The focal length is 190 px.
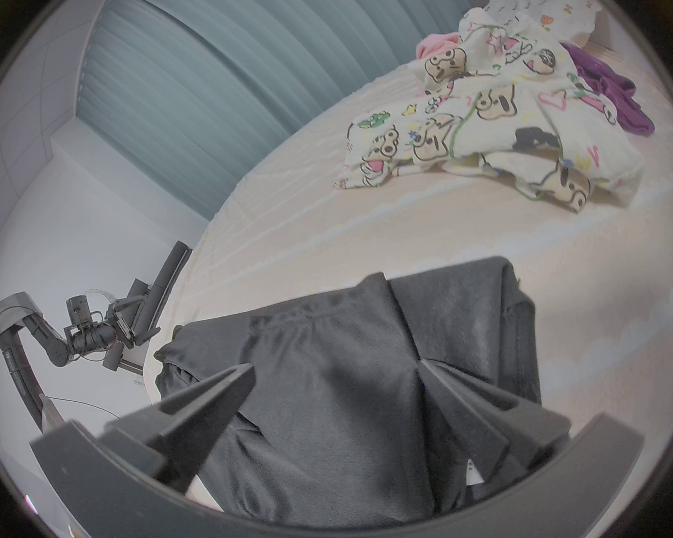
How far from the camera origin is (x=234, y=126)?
3.940 ft

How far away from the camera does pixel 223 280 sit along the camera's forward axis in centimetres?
35.1

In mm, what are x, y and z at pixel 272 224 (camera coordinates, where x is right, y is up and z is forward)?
(-115, 80, 328)

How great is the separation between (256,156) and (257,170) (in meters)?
0.702

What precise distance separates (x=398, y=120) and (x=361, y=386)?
0.254 metres

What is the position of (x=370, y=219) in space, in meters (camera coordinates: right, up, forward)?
(0.032, 0.046, 0.177)

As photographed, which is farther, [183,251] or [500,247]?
[183,251]

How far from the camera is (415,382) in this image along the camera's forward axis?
3.37 inches

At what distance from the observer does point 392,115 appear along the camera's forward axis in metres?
0.192

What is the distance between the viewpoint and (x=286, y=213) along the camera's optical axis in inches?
12.39

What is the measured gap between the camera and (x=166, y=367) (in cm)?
29.8

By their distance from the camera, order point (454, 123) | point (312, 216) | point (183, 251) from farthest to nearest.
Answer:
point (183, 251) → point (312, 216) → point (454, 123)

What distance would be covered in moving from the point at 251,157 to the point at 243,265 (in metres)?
1.605

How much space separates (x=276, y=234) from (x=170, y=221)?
8.193 feet

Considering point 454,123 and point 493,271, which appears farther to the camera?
point 454,123

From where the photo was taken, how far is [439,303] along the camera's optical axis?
97mm

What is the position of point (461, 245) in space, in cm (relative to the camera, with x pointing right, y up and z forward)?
(8.2, 1.6, 11.2)

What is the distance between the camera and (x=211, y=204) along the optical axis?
1.963 metres

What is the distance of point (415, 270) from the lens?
0.123 meters

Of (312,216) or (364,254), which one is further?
(312,216)

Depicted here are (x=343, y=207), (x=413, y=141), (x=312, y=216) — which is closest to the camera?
(x=413, y=141)

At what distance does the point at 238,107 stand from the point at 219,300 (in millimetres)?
1566

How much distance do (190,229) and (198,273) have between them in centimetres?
205.6
